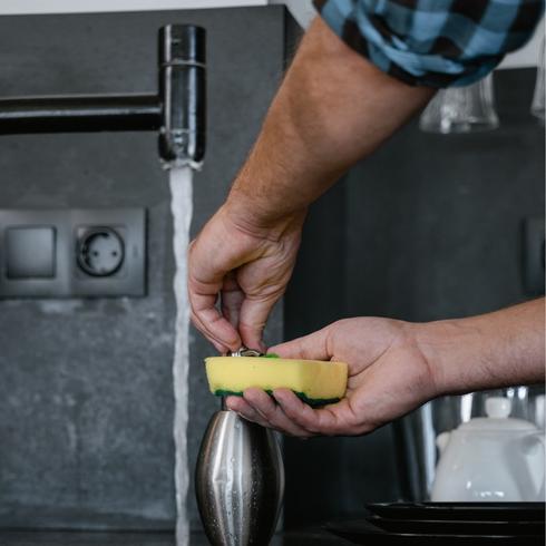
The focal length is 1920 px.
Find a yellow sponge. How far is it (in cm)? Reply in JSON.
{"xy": [278, 377], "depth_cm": 140.2}
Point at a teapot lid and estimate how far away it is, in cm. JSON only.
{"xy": [497, 418], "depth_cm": 183.3}
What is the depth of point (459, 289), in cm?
226.7
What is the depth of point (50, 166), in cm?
200.1
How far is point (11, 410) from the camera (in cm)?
198.9
